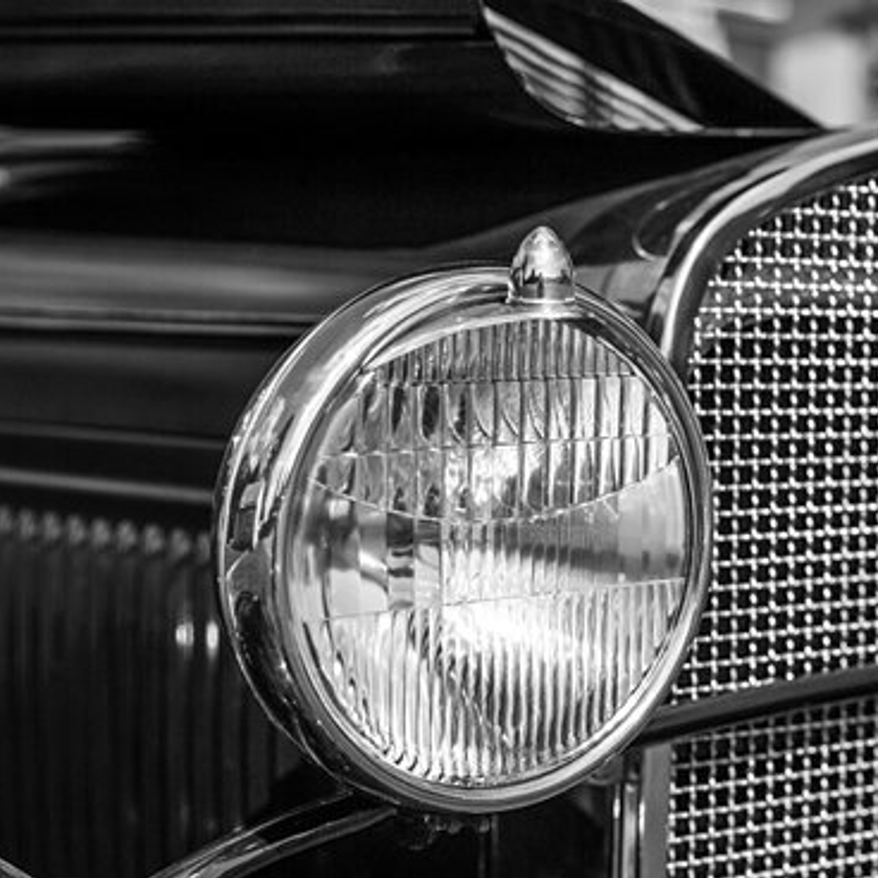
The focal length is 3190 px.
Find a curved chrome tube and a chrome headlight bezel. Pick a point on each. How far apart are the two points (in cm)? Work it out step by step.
Curved chrome tube: pixel (244, 857), depth ≈ 134.1 cm
Chrome headlight bezel: pixel (287, 456), depth ≈ 124.4 cm
Gap across the image ≈ 16.7 cm
Depth gap = 134.1 - 124.4 = 9.7 cm
Straight-line distance = √(gap across the image² + depth gap²) = √(16.7² + 9.7²) = 19.3 cm
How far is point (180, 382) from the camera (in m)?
1.627
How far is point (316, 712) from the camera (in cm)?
125.4
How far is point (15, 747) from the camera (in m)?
1.761
